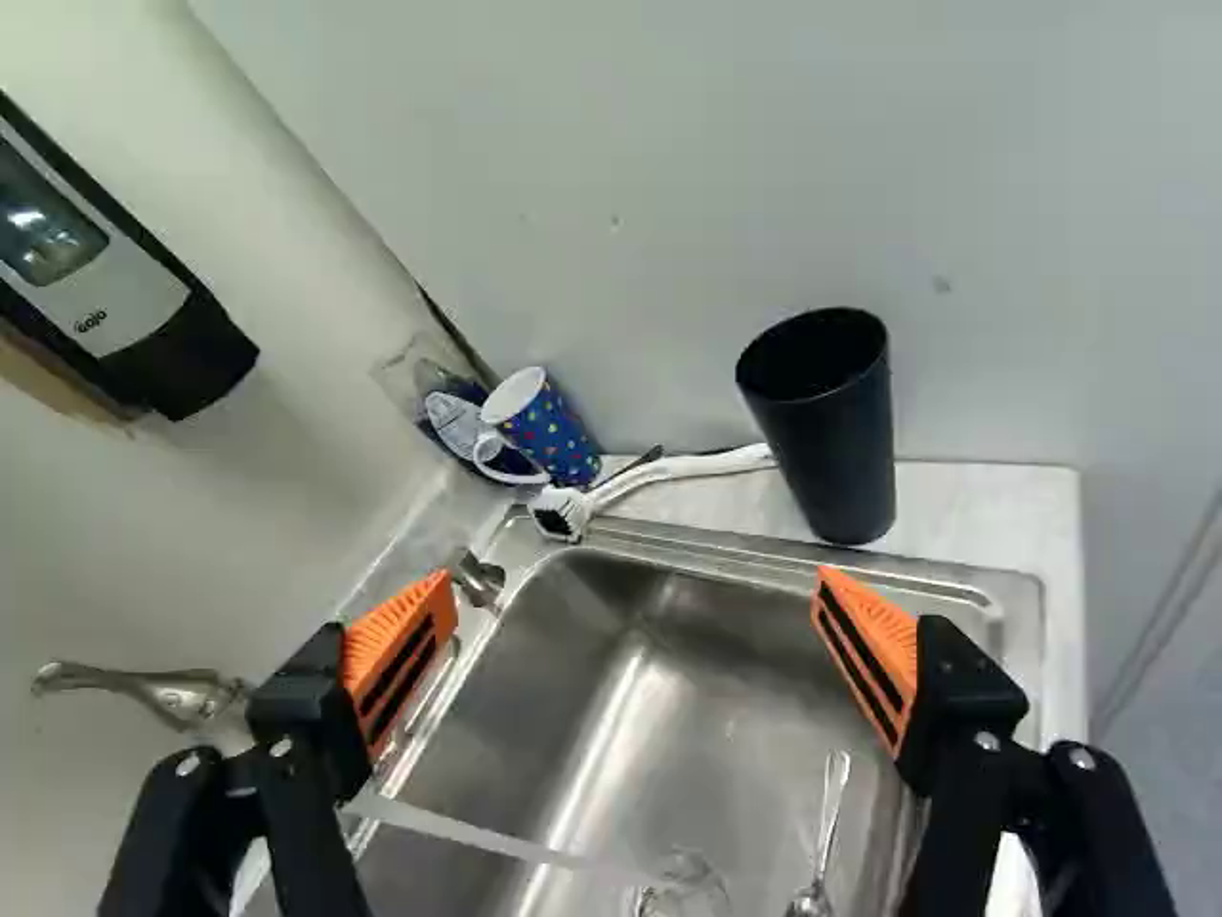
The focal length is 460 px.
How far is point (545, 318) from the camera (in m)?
0.459
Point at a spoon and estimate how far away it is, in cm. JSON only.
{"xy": [825, 841], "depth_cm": 41.8}
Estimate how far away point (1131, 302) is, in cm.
23.4
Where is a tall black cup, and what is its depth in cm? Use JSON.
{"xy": [825, 430], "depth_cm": 27.0}
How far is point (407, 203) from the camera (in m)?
0.420
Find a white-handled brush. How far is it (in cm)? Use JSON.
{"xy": [667, 472], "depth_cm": 50.3}
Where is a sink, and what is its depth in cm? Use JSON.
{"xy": [648, 705], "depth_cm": 57.1}
